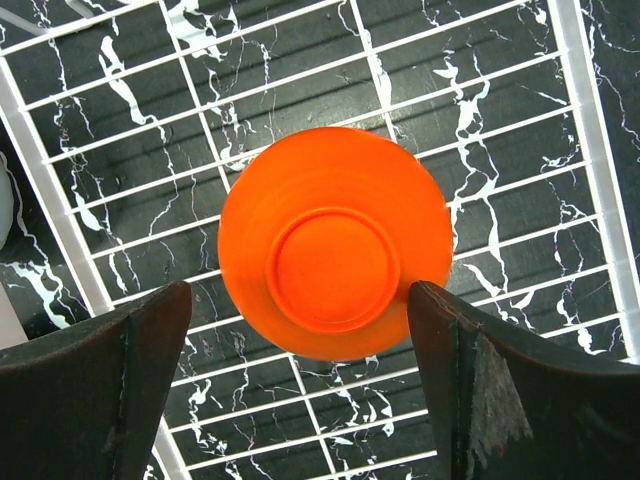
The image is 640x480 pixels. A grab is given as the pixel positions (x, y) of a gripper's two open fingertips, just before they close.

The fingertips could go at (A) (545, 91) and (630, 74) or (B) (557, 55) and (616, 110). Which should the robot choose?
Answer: A

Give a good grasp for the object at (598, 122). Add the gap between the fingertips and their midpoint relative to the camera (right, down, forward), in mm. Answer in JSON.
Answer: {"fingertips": [[547, 103], [629, 70]], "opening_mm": 46, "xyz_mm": [150, -88, 219]}

